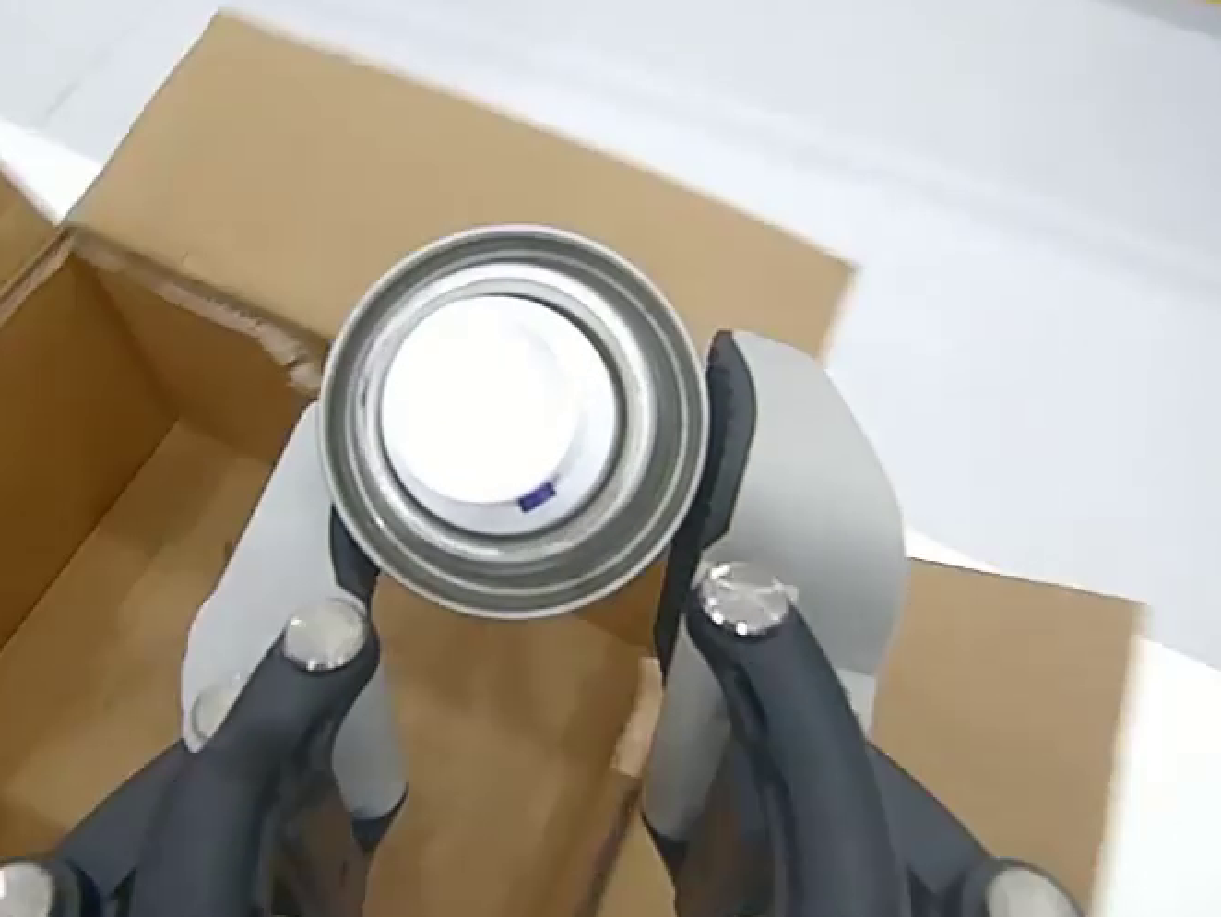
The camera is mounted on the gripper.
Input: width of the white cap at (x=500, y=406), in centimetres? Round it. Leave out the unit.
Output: 3
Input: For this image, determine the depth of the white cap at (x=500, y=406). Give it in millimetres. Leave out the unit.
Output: 102
